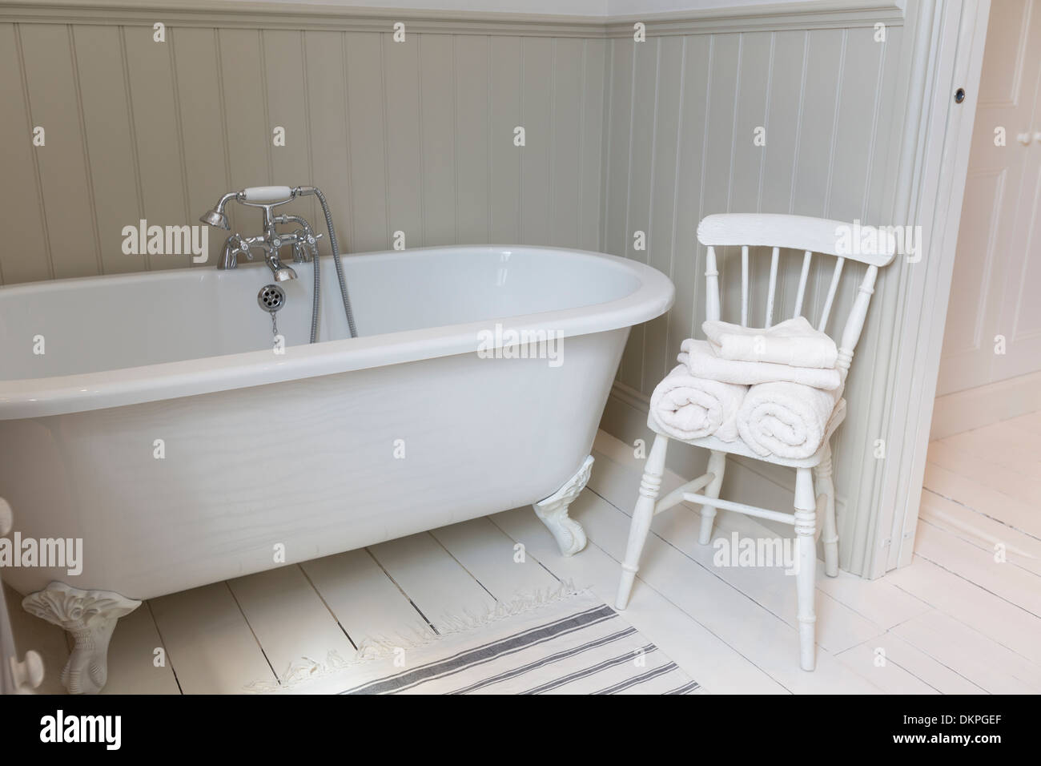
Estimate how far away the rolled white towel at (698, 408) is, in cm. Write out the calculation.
Edge pixels: (649, 401), (737, 432)
True size ≈ 19.2 cm
Apparent size = √((737 − 649)² + (432 − 401)²) = 93 px
Focal length ≈ 880 px
Distance = focal length × true size / apparent size = 880 × 19.2 / 93 = 181.7 cm
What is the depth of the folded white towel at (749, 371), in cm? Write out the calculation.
Edge pixels: (678, 354), (837, 389)
True size ≈ 33.0 cm
Apparent size = √((837 − 678)² + (389 − 354)²) = 163 px
Distance = focal length × true size / apparent size = 880 × 33.0 / 163 = 178.2 cm
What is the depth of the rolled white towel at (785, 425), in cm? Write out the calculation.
Edge pixels: (735, 420), (829, 420)
True size ≈ 18.4 cm
Apparent size = 829 − 735 = 94 px
Distance = focal length × true size / apparent size = 880 × 18.4 / 94 = 172.3 cm
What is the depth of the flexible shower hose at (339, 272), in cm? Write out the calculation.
Edge pixels: (318, 189), (357, 337)
True size ≈ 40.4 cm
Apparent size = √((357 − 318)² + (337 − 189)²) = 153 px
Distance = focal length × true size / apparent size = 880 × 40.4 / 153 = 232.4 cm
